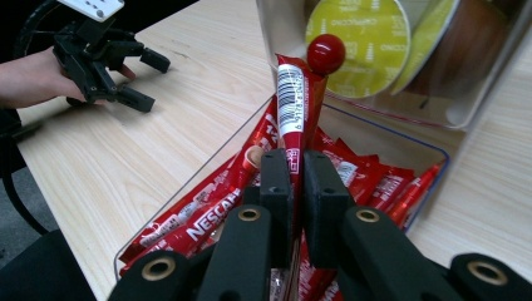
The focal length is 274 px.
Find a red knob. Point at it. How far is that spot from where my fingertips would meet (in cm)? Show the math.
Where the fingertips would meet: at (286, 166), depth ≈ 11.2 cm
Red knob: at (325, 53), depth ≈ 11.6 cm
Forward = object depth − fingertip depth = 11.6 − 11.2 = 0.4 cm
Right of the fingertips ≈ 1.7 cm
Down from the fingertips ≈ -4.8 cm
Straight-line distance = √(forward² + right² + down²) = √(0.4² + 1.7² + (-4.8)²) = 5.1 cm
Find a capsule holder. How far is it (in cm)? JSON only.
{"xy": [453, 75], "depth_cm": 11.0}
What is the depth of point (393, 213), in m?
0.131
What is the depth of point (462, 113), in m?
0.117
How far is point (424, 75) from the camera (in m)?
0.116
